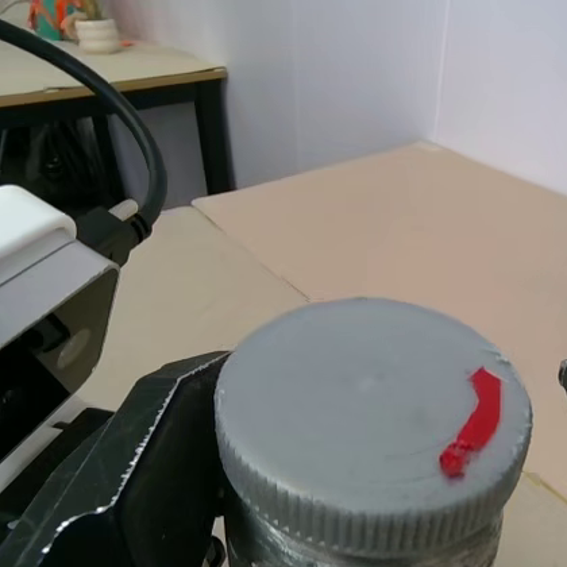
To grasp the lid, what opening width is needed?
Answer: about 0.044 meters
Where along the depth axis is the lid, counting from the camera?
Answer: about 0.070 meters
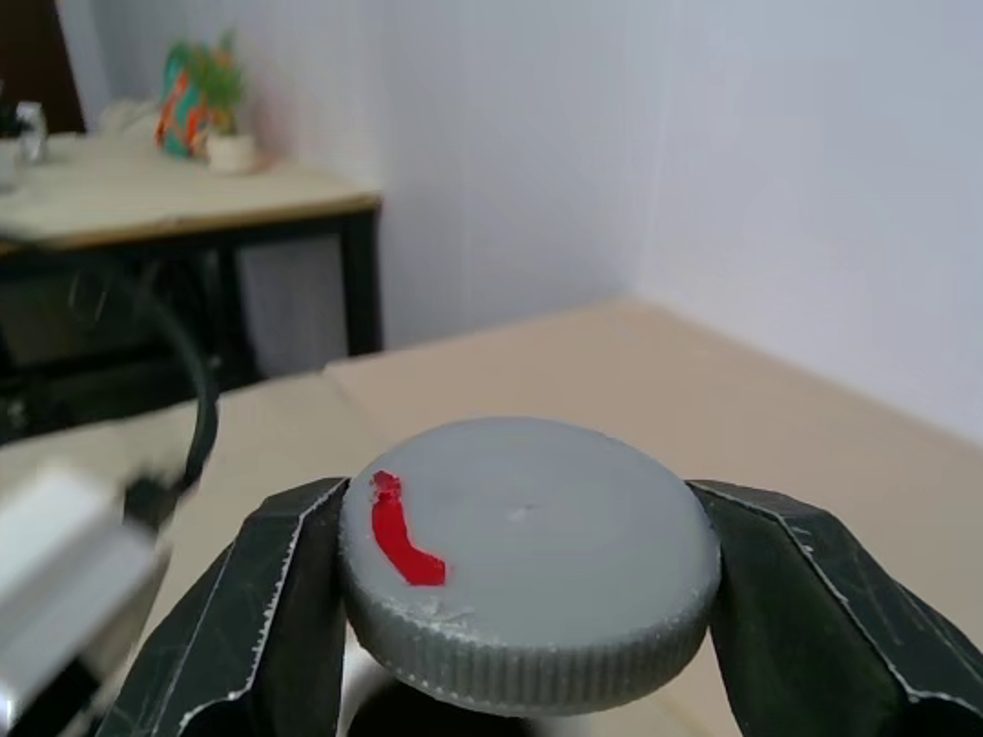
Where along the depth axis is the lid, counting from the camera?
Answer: about 0.081 meters
